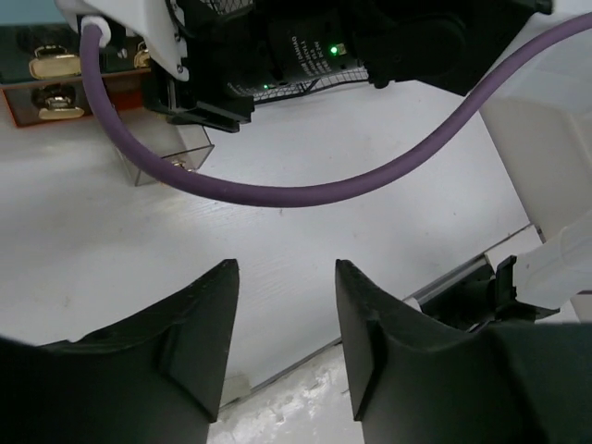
[request] Sideways move to line up with the gold knob at (52,62), please.
[reply] 188 millimeters left or so.
[request] By how much should the gripper move forward to bring its tips level with the gold knob at (52,62)?
[reply] 199 millimeters in the pointing direction.
